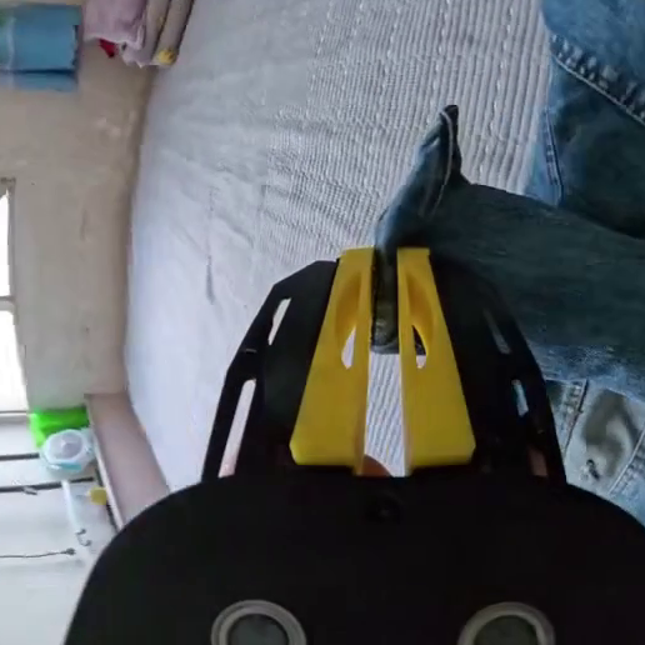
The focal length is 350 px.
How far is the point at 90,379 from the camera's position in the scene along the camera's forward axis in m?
1.990

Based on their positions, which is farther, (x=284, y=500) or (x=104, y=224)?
(x=104, y=224)

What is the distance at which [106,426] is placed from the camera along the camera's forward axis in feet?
6.059

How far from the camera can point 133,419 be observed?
1.929 m

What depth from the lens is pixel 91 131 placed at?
1.369 m

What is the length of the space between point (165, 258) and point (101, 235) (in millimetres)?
900

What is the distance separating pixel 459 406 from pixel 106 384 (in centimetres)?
246.1

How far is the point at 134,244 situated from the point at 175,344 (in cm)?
78.1

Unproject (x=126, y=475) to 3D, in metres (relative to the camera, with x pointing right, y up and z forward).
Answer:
(-0.996, -0.806, 1.616)

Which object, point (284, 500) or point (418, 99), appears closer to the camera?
point (284, 500)

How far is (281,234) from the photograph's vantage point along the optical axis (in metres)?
0.526

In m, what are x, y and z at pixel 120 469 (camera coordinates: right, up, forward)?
(-1.042, -0.788, 1.638)

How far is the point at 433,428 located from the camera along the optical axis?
70 millimetres

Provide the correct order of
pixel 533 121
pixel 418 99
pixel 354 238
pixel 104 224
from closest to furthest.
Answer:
pixel 533 121
pixel 418 99
pixel 354 238
pixel 104 224

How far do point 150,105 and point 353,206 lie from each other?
1.496 meters

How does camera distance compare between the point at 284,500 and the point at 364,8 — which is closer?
the point at 284,500

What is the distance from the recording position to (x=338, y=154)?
0.405m

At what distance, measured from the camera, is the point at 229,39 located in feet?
2.118

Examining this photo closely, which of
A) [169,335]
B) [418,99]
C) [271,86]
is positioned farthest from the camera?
[169,335]

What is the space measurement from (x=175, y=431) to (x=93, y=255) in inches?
42.54

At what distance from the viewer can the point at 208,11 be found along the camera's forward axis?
2.547 ft

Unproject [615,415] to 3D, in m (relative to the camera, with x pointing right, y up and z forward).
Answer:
(0.204, -0.082, 0.197)

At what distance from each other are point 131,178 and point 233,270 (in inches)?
53.99
